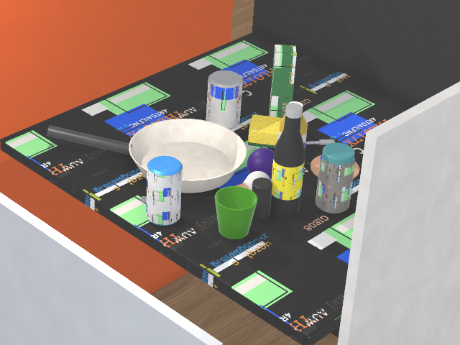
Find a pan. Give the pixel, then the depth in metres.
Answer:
(181,140), 2.658 metres

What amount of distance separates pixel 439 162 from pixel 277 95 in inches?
27.80

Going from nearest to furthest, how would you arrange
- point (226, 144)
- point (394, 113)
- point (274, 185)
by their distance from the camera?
point (274, 185) → point (226, 144) → point (394, 113)

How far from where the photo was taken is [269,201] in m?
2.426

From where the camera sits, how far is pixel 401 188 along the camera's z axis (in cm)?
198.5

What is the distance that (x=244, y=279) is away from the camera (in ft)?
7.475

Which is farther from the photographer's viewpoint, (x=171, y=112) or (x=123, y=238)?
(x=123, y=238)

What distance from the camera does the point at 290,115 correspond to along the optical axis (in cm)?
234.7

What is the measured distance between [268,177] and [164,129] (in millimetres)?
285

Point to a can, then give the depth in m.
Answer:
(224, 98), 2.671 m

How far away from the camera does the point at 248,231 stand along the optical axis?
7.846 ft

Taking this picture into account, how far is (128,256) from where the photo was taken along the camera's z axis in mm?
3295

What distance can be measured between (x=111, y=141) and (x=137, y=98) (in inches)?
11.08

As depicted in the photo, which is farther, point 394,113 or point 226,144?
point 394,113

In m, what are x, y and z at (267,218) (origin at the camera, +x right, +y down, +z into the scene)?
(0.072, 0.090, 2.444)

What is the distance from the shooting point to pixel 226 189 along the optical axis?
239.0 cm

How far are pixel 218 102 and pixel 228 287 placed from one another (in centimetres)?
54.7

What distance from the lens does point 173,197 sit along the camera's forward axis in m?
2.370

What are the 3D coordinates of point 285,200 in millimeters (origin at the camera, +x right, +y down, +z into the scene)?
(108, 54, 2431)
